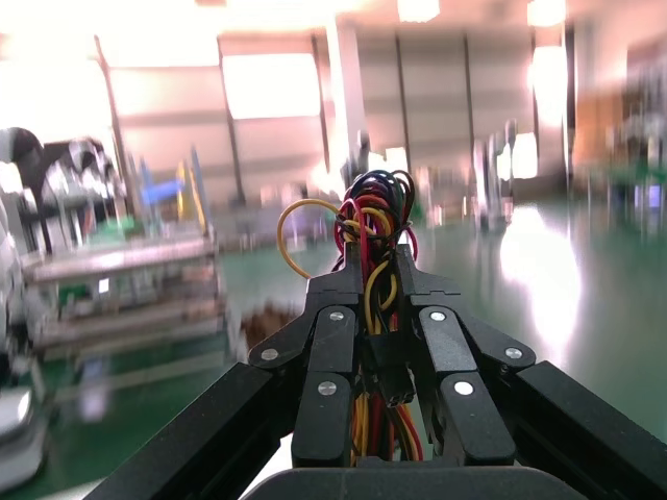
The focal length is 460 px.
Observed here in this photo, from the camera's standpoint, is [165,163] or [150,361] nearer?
[150,361]

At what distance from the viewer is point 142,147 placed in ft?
25.853

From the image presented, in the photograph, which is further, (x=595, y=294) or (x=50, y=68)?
(x=50, y=68)

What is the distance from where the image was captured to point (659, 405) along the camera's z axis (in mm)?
2175

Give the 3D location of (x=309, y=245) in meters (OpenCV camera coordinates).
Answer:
(-0.402, -0.078, 7.587)

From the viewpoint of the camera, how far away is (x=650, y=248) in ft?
16.137

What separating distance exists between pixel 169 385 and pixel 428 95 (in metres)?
7.131

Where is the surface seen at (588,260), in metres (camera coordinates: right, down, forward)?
(2.698, 0.115, 4.701)

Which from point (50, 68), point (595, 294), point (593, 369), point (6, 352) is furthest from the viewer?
point (50, 68)

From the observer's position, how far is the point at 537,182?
8.412 meters

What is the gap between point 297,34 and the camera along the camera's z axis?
811.8cm

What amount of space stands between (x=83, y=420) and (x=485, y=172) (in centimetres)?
663.0

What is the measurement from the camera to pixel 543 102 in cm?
852.8

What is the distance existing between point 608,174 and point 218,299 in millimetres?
7095

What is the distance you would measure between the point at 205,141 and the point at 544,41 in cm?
651.6

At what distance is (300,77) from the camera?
27.042ft

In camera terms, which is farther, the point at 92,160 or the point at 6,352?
the point at 92,160

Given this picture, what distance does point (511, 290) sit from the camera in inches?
161.08

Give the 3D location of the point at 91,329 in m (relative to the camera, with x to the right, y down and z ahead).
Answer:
(-1.481, 0.488, 2.810)

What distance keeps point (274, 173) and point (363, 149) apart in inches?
82.23

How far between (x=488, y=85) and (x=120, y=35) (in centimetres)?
648.3

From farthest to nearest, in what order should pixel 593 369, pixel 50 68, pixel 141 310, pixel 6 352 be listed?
pixel 50 68 → pixel 141 310 → pixel 593 369 → pixel 6 352

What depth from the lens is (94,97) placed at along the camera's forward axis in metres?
7.516
